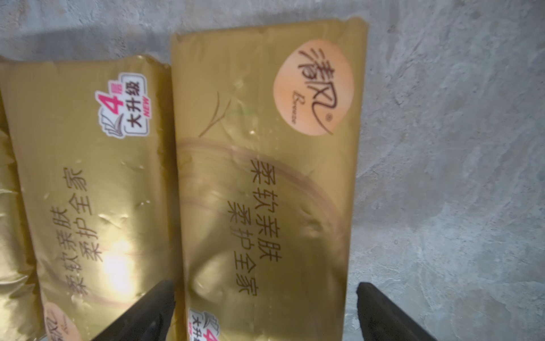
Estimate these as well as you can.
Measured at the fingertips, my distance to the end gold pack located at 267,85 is 87mm.
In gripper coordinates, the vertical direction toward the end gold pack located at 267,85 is up.
